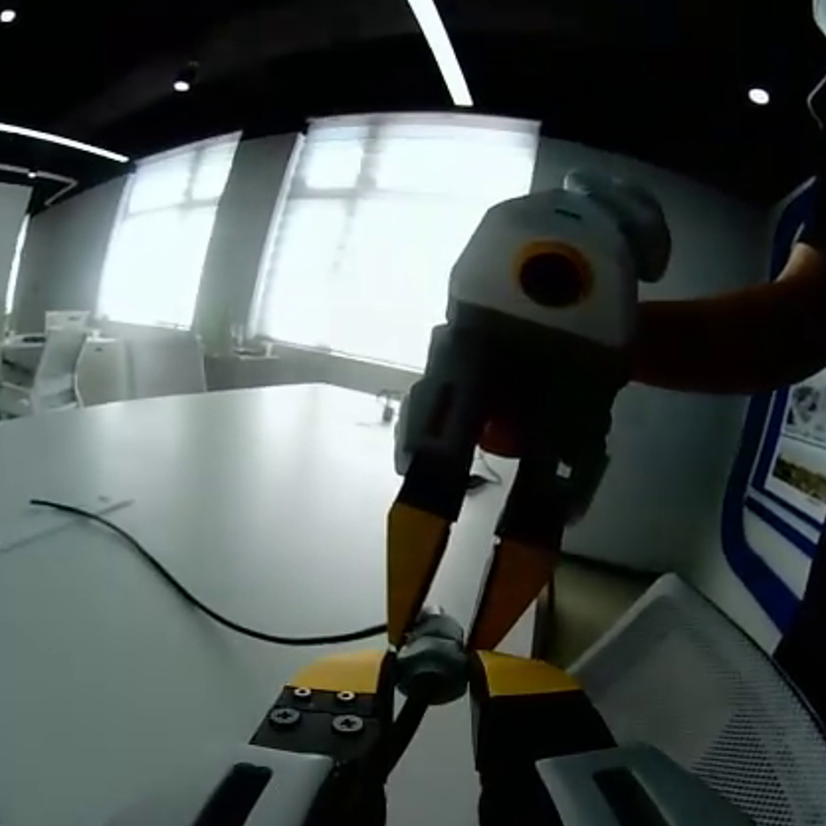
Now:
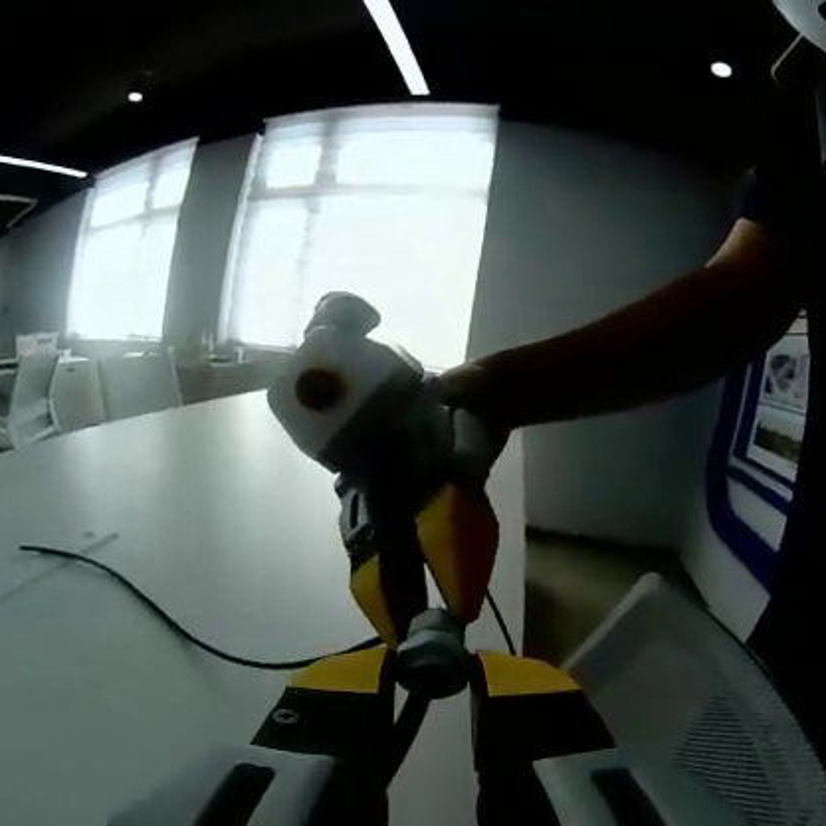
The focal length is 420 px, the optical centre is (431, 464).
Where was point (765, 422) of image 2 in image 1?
[785, 454]
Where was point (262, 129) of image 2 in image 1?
[305, 129]
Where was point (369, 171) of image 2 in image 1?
[409, 177]
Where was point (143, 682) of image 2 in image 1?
[142, 643]
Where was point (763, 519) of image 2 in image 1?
[776, 552]
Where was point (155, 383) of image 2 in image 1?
[181, 369]
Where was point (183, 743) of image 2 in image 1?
[175, 707]
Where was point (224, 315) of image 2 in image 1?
[255, 310]
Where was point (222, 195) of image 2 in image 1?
[262, 190]
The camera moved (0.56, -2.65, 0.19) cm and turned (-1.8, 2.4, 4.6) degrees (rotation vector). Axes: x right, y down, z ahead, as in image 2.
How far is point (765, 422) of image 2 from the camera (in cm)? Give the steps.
Match in image 1: (785, 454)
Lens distortion: too large to triangulate
Depth ≈ 151.8 cm
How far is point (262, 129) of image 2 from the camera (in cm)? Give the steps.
Match in image 1: (305, 129)
Lens distortion: too large to triangulate
Depth ≈ 229.6 cm
